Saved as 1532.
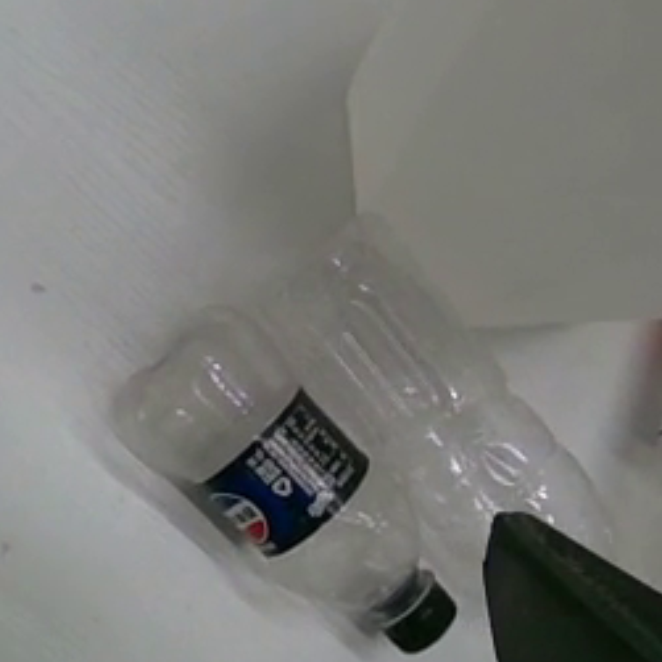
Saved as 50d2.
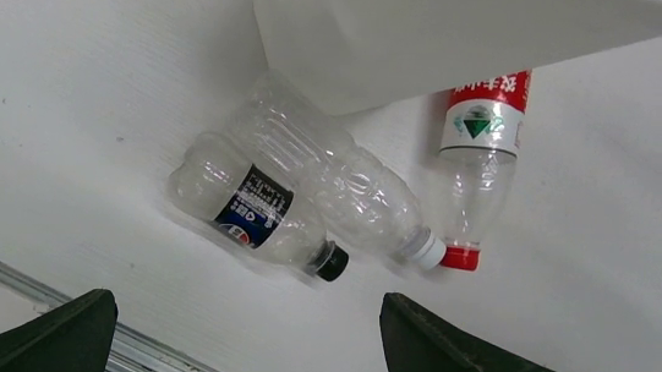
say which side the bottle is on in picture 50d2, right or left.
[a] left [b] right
[a]
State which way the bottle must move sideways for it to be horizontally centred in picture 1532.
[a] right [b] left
[a]
